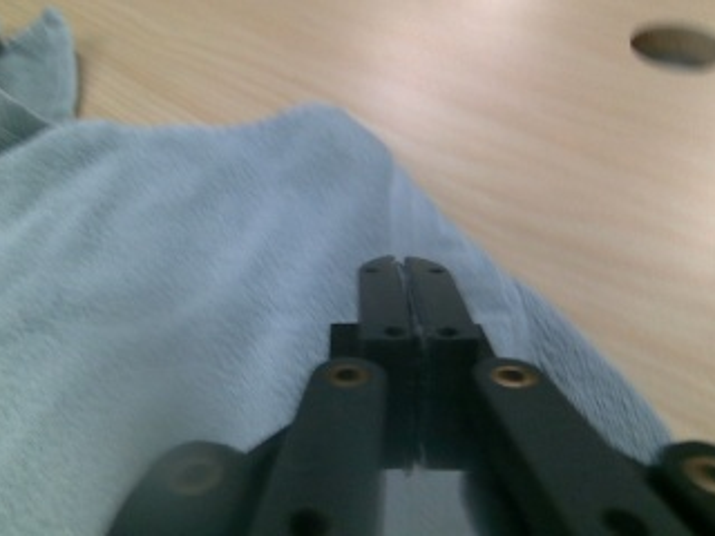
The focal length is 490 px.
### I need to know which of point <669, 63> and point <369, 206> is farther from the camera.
Point <669, 63>.

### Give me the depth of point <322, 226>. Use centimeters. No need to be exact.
Approx. 20 centimeters.

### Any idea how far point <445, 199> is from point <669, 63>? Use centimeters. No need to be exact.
Approx. 15 centimeters.

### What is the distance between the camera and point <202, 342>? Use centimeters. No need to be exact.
Approx. 18 centimeters.

